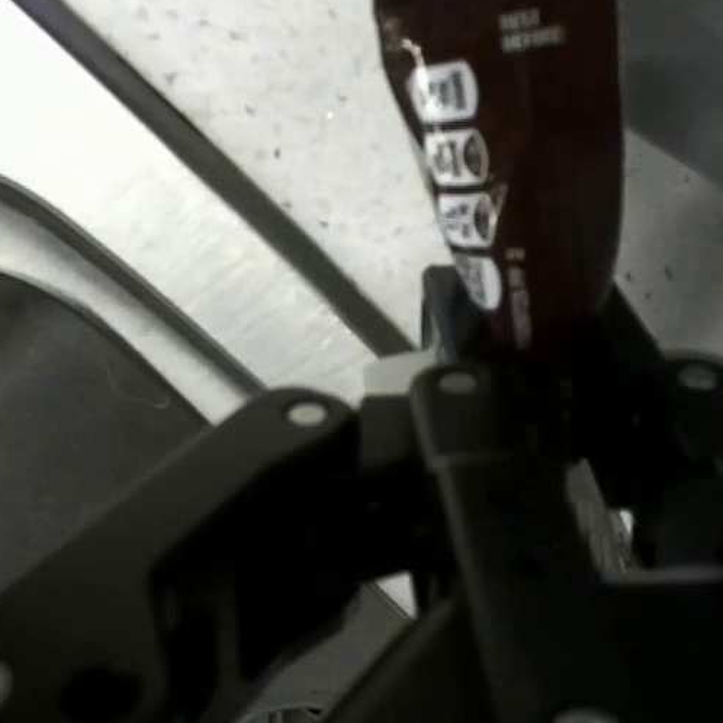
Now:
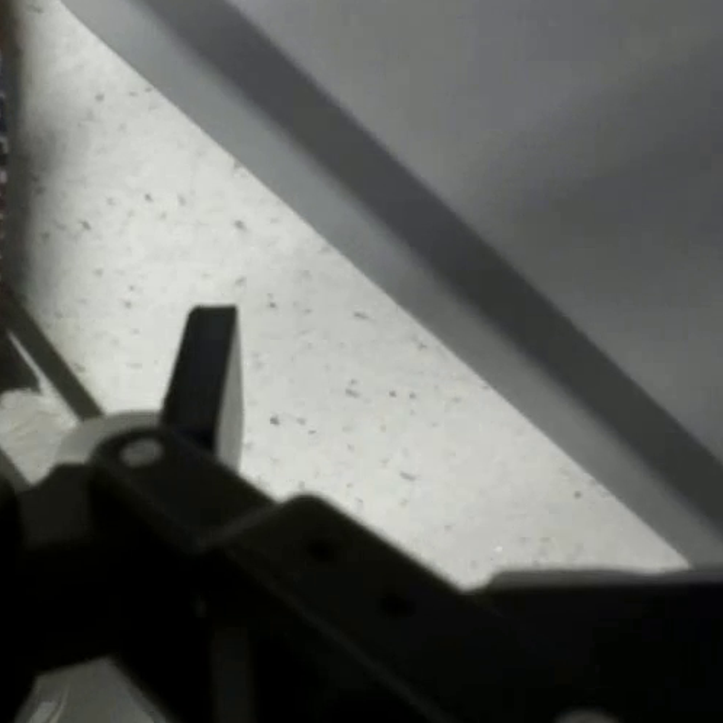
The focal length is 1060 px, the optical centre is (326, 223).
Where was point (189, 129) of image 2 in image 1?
[678, 192]
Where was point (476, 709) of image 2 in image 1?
on the gripper
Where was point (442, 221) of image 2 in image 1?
out of view
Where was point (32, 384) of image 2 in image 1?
hidden
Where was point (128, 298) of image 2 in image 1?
hidden
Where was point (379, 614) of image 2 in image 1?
on the gripper
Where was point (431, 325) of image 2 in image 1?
out of view
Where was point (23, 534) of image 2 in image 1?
on the gripper
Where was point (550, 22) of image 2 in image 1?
out of view
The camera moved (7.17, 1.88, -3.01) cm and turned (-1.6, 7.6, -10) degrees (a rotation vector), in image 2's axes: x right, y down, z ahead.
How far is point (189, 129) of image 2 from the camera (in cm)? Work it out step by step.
In image 1: (678, 192)
Lens distortion: small
Corrected for the turn = (678, 192) rotated by (1.6, -7.6, 10) degrees = (531, 212)
Shift in x = 531 − 189 = 342 px
Pixels from centre = 531 − 326 = 205 px
Depth = (focal length × move right − pixels from centre × move ahead) / shift = (1060 × 7.17 − 205 × (-3.01)) / 342 = (7600.2 − (-617.05)) / 342 = 8217.25 / 342 = 24.0 cm
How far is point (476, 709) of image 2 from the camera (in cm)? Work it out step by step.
In image 1: it moves with the camera, so can't triangulate
Estimated depth ≈ 7.2 cm
